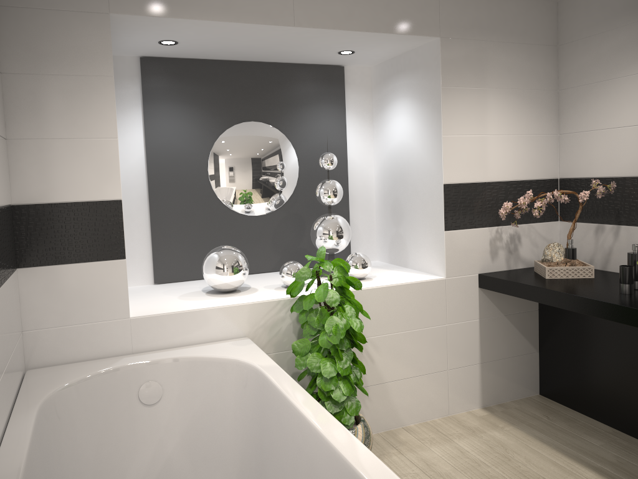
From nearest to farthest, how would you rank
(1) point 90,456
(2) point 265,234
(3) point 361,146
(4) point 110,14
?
(1) point 90,456, (4) point 110,14, (2) point 265,234, (3) point 361,146

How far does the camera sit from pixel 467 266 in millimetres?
3340

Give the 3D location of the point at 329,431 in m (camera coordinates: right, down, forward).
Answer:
(0.03, 0.66, 1.73)

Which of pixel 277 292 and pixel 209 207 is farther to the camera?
pixel 209 207

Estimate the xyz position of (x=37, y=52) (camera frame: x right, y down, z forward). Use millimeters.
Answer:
(-1220, -734, 2396)

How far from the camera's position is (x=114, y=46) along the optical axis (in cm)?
308

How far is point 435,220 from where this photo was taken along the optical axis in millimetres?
3336

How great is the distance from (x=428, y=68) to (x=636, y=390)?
2124 mm

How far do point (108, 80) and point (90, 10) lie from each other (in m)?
0.31

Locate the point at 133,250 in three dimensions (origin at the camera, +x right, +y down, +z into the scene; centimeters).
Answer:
(-115, 18, 340)

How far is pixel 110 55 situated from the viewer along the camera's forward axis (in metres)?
2.51

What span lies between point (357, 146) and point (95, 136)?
194 cm

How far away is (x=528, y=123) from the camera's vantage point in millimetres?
3461

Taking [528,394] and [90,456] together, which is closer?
[90,456]

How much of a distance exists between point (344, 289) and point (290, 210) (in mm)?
1100

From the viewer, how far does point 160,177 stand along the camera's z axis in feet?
11.2

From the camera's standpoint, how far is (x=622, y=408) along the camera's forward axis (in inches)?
120

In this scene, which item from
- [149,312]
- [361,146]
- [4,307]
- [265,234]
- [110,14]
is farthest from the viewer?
[361,146]

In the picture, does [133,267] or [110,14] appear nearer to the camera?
[110,14]

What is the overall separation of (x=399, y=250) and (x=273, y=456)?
1.92m

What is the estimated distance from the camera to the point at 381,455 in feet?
9.54

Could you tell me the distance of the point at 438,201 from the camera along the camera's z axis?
10.8 feet

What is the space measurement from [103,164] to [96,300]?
625 mm
